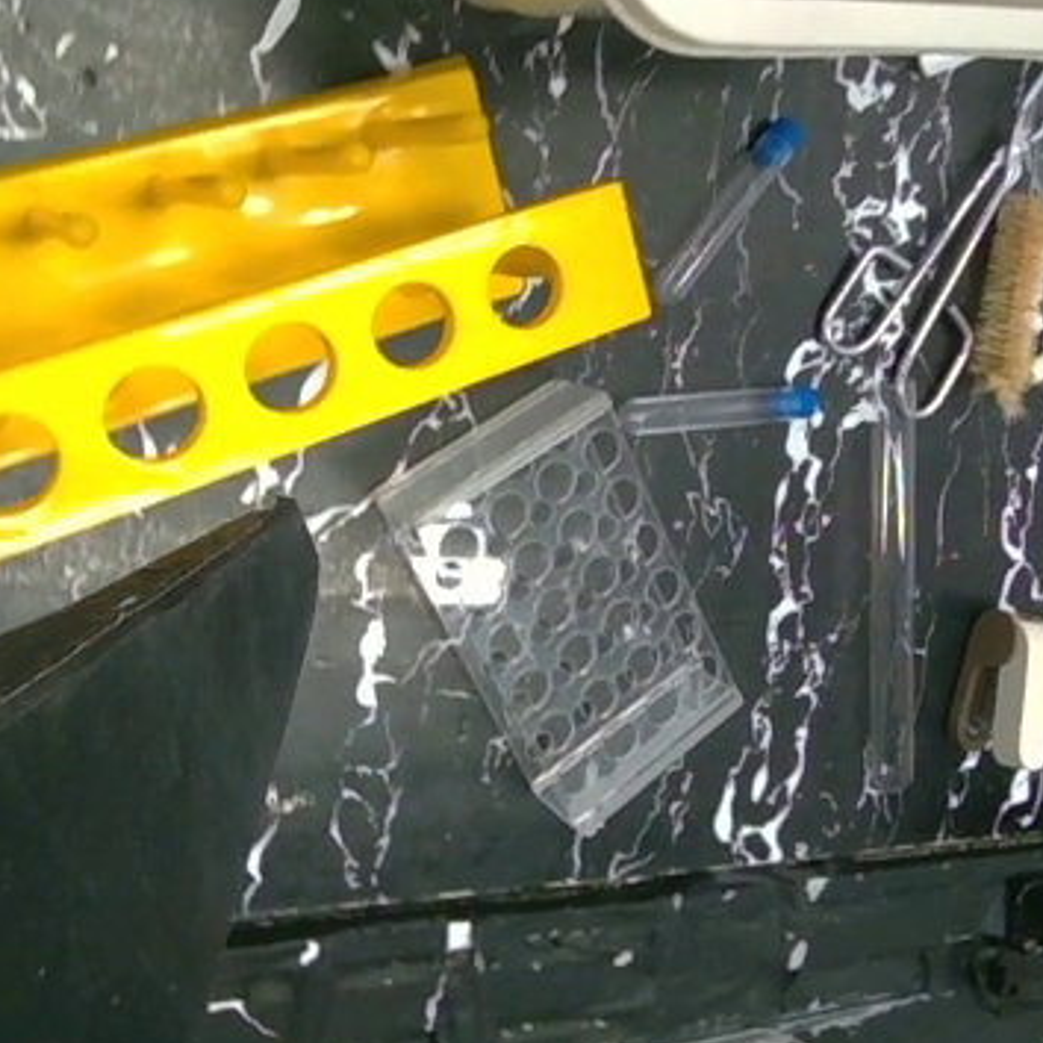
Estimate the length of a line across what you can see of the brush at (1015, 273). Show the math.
Physical size ≈ 9.1 cm
Edges: (995, 399), (1030, 190)
Size in pixels = √((1030 − 995)² + (399 − 190)²) = 212 px
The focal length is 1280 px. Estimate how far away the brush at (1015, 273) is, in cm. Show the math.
Depth = focal length × physical size ÷ size in pixels = 1280 × 9.1 ÷ 212 = 54.9 cm
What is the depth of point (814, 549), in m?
0.520
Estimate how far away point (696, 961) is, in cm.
51.3
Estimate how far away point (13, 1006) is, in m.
0.080
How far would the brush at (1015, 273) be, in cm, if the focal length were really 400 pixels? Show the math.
Depth = focal length × physical size ÷ size in pixels = 400 × 9.1 ÷ 212 = 17.2 cm
